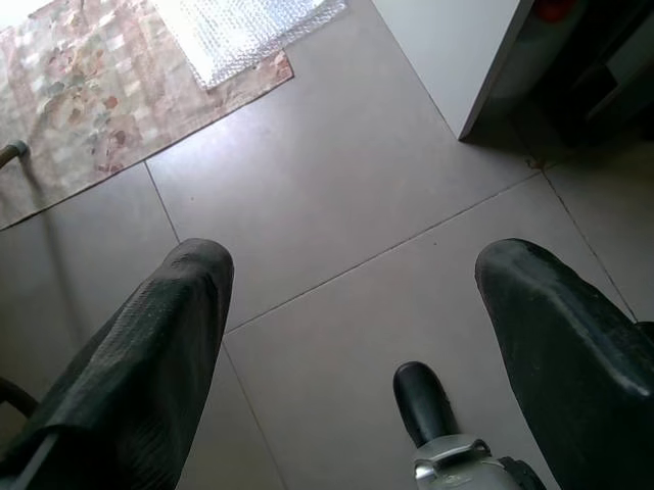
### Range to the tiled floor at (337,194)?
69.1cm

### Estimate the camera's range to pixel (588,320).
6.5cm

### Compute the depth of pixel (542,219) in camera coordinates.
64.5cm

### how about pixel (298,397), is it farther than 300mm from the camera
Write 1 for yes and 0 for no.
1

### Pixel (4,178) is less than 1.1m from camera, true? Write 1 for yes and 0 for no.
1

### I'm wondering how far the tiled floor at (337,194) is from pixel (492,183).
25.1cm

